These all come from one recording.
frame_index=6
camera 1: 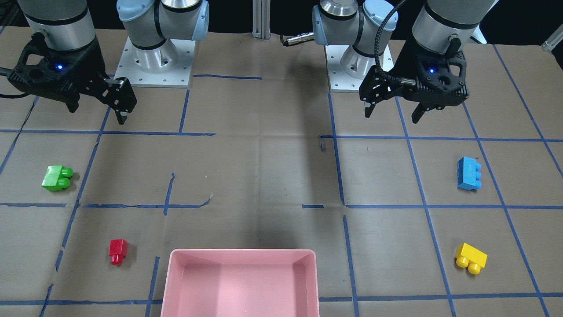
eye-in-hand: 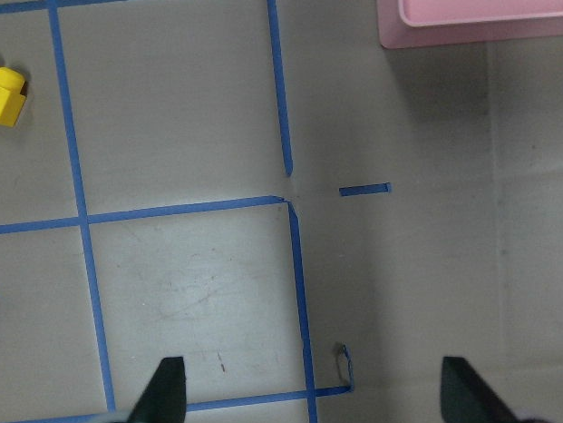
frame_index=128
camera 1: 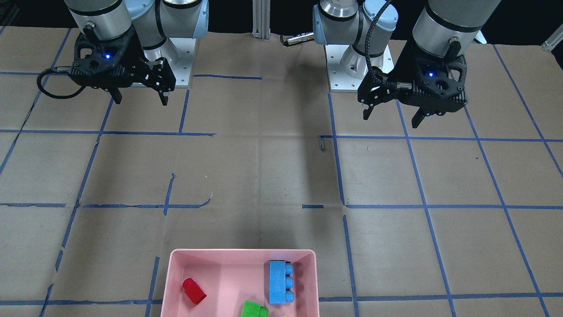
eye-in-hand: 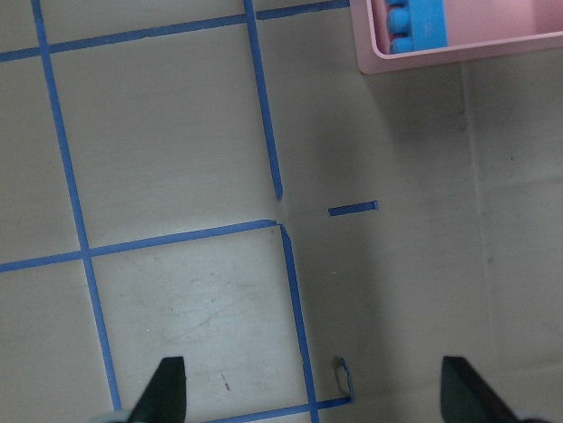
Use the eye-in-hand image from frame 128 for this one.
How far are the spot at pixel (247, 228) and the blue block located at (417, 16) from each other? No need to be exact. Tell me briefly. About 30 cm apart.
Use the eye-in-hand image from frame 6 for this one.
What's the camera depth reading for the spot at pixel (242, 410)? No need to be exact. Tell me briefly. The spot at pixel (242, 410) sits about 51 cm away.
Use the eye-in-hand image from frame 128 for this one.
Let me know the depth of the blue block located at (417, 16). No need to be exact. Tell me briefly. About 46 cm from the camera.
